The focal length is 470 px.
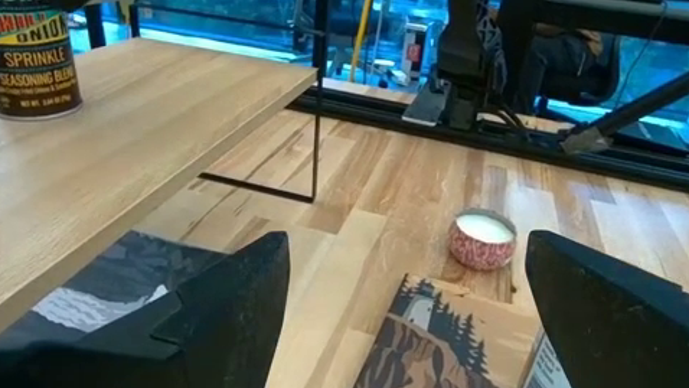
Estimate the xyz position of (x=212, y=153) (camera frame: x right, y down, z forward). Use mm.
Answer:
(-78, -24, 277)

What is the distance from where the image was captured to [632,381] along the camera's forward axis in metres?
0.069

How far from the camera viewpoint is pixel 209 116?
31.5 cm

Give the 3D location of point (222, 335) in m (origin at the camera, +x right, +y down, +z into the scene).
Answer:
(-0.018, 0.021, 0.072)

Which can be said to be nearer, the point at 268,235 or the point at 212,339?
the point at 212,339

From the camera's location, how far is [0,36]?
25.9 centimetres

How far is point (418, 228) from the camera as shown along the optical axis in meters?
0.483

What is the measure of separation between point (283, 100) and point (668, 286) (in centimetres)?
32.0

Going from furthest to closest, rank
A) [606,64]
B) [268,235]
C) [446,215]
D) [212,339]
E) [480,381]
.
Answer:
1. [606,64]
2. [446,215]
3. [480,381]
4. [268,235]
5. [212,339]

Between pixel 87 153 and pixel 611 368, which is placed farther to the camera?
pixel 87 153

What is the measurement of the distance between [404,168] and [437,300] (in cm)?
24.6

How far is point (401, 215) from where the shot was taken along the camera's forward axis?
0.499 m

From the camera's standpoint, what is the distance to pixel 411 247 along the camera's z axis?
0.452m

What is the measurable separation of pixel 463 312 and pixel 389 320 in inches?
2.45

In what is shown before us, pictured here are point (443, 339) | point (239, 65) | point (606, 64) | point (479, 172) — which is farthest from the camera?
point (606, 64)

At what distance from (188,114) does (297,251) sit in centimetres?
17.1

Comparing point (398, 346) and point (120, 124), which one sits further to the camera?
point (398, 346)

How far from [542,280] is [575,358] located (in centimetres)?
1.6

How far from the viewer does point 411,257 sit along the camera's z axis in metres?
0.439

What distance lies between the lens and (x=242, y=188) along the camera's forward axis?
519mm

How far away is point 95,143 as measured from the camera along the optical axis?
0.265 m

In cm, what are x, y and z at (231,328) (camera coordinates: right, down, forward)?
(-1.8, 2.1, 7.5)

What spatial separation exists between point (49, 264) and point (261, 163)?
1.292 ft
